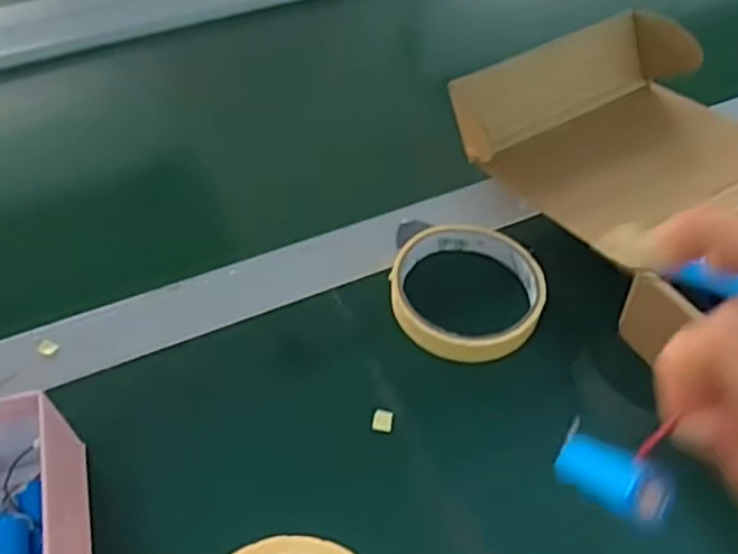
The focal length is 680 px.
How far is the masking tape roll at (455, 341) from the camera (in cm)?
38.8
